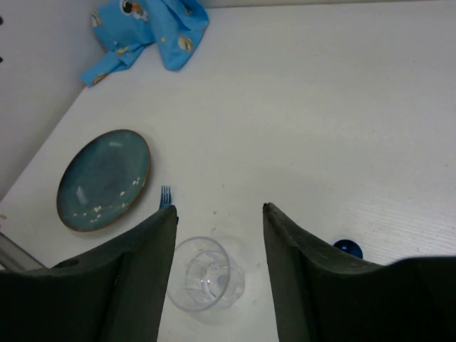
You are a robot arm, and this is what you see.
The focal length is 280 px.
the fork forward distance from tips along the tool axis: 19.9cm.
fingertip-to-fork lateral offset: 10.4cm to the left.
